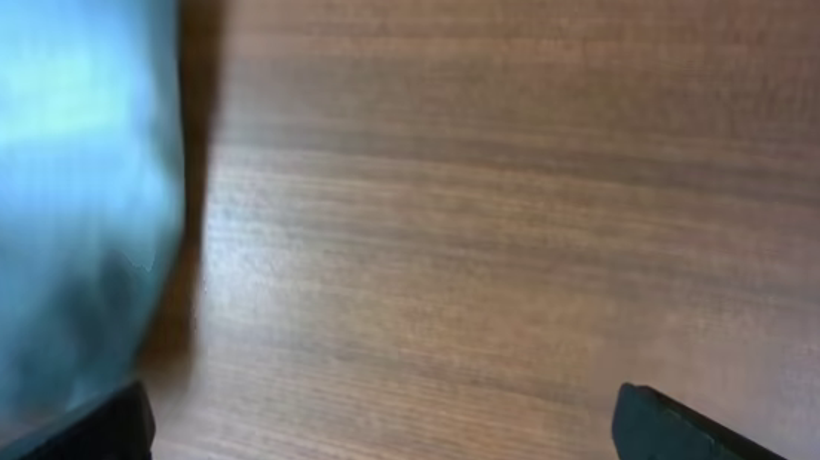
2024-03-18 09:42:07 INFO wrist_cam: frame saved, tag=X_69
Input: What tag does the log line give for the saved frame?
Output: The tag in the log line is X_69.
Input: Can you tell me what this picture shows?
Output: It shows a brown wood-grain surface with a blurry light blue object at the left and two dark gripper fingertips along the bottom edge.
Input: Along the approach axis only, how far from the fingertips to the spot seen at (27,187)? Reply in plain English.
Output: In the pointing direction, the distance still to close between the jaws and the spot seen at (27,187) is 18.8 cm.
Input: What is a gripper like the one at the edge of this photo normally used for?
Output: Picking up and holding things
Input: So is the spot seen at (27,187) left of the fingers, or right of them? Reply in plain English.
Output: The spot seen at (27,187) is positioned to the gripper's left.
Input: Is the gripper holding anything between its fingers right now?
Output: No, there is nothing between the gripper's fingers.
